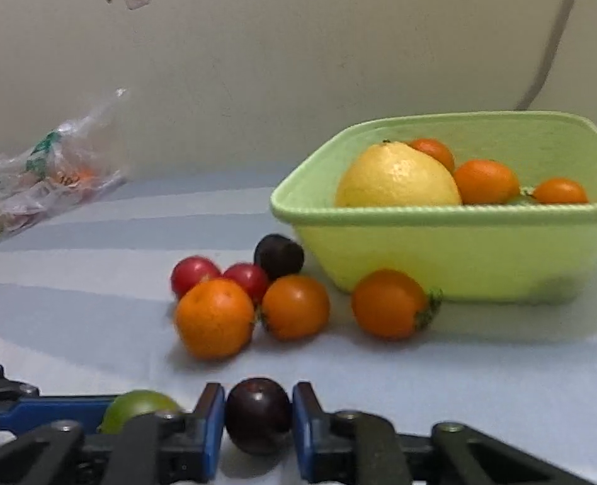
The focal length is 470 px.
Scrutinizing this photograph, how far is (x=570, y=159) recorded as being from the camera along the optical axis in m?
0.274

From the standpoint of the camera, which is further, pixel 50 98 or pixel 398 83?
pixel 50 98

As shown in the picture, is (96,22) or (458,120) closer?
(458,120)

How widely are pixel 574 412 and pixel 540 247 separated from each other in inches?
2.62

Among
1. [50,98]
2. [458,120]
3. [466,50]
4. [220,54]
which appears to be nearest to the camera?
[458,120]

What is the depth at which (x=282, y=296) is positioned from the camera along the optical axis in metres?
0.211

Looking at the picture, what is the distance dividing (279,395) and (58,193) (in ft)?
1.661

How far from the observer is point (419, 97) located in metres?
0.410

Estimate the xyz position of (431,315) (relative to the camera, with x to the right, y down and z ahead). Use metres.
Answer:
(0.057, 0.030, 0.193)

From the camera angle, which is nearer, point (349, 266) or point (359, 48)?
point (349, 266)

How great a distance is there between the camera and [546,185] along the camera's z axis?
23.2cm

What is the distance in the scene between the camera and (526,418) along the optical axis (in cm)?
14.7

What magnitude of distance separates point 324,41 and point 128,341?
1.043 feet

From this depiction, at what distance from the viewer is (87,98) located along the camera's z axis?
538mm

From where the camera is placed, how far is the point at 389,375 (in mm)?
185

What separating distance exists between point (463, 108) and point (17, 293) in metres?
0.430

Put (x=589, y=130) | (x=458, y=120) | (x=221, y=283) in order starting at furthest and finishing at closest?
(x=458, y=120), (x=589, y=130), (x=221, y=283)

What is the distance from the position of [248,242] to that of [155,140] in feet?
0.910

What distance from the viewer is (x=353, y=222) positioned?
0.640 feet

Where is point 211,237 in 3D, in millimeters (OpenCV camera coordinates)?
(-66, -5, 352)

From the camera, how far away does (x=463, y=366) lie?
0.179 metres

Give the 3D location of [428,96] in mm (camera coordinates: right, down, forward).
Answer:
(120, -135, 406)

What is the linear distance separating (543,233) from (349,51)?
301 mm
